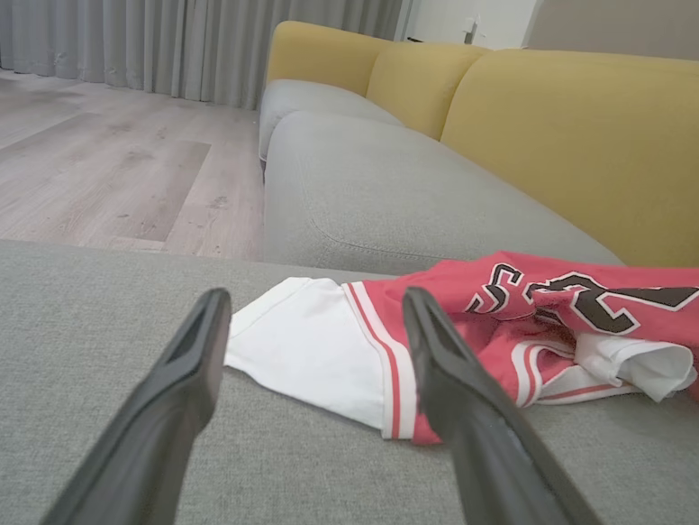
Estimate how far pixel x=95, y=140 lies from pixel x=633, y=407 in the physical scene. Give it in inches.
Pixel x=633, y=407 and pixel x=95, y=140 are 84.3 inches apart.
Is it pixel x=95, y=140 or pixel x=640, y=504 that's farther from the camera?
For pixel x=95, y=140 versus pixel x=640, y=504, the deeper object is pixel x=95, y=140.
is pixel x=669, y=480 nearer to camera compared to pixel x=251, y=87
yes
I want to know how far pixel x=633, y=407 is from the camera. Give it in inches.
The camera sees pixel x=633, y=407 at a depth of 11.6 inches.
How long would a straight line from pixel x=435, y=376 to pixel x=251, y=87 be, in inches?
Going straight from pixel x=435, y=376 to pixel x=251, y=87 covers 144.0 inches.
